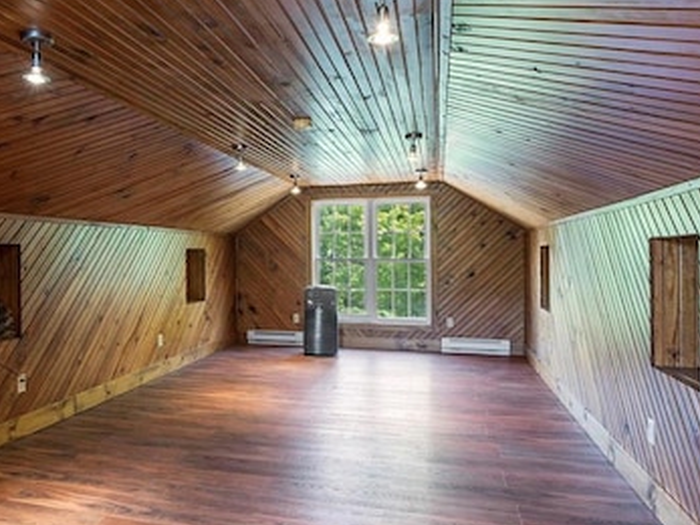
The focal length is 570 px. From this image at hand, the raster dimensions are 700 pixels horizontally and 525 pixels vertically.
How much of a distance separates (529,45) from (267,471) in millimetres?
2925

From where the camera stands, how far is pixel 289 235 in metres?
9.03

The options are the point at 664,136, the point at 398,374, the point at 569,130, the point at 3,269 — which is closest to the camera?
the point at 664,136

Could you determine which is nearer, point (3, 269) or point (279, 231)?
point (3, 269)

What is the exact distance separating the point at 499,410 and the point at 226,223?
4497 mm

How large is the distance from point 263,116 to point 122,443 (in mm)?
2711

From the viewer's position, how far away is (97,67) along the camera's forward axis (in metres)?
2.58

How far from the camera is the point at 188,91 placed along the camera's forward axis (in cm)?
303

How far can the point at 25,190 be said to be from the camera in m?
3.88

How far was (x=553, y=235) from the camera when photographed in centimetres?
644

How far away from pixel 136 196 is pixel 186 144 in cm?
119

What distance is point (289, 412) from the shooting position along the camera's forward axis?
17.0 feet

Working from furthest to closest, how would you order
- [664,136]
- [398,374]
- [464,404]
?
[398,374] > [464,404] > [664,136]

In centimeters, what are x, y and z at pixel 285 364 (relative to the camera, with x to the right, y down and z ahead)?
(-89, 135, 747)

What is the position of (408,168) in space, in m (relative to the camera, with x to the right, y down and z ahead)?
(0.60, -1.03, 6.45)

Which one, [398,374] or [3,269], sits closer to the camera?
[3,269]

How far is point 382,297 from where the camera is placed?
8.96 m

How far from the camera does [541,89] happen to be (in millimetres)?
2688

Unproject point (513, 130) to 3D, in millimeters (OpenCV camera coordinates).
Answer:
(945, -785, 3564)

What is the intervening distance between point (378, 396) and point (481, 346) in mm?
3101

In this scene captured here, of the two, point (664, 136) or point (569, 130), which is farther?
point (569, 130)

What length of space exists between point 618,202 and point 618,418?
1.47 meters

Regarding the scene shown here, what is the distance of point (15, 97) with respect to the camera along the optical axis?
271 centimetres
